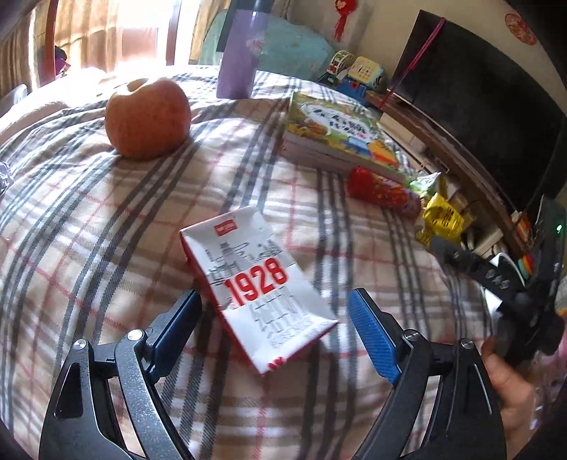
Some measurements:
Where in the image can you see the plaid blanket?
106,219
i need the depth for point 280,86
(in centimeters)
37.5
